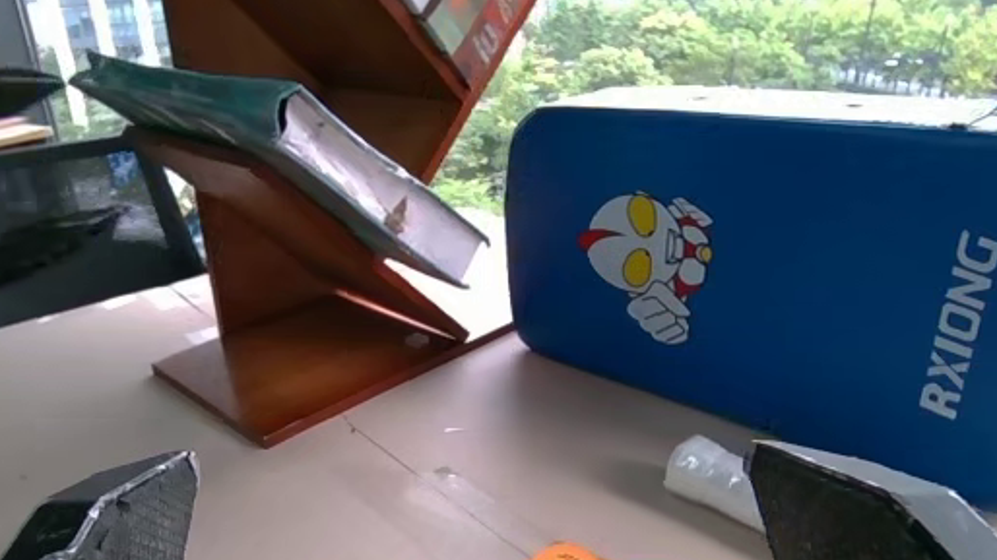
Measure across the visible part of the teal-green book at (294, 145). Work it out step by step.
Actual span ≈ 18.7 cm
Opposite edges: (147, 66), (480, 245)
Apparent span = √((480 − 147)² + (245 − 66)²) = 378 px
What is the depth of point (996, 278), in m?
0.30
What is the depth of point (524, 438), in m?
0.41
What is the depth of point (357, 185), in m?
0.34
